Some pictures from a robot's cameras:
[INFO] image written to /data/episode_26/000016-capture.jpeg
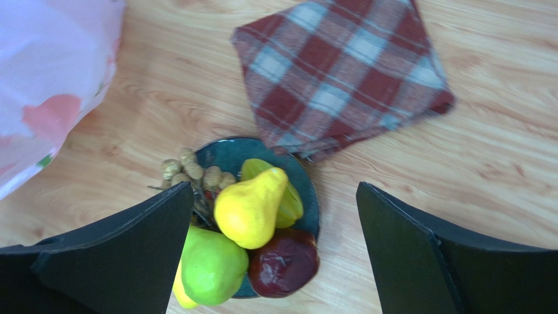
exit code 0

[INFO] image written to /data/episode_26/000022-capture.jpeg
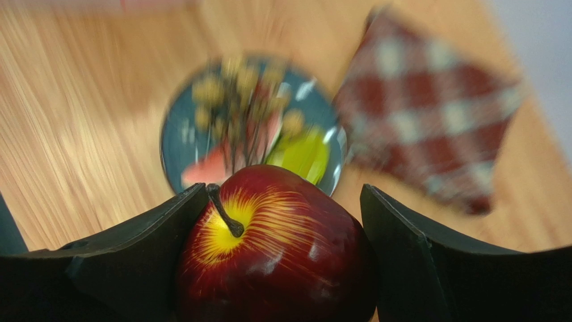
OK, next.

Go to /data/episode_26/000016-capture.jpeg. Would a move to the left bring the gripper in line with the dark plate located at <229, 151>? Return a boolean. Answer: true
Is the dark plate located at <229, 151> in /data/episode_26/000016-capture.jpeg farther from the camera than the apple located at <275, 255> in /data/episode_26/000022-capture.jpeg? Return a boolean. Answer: true
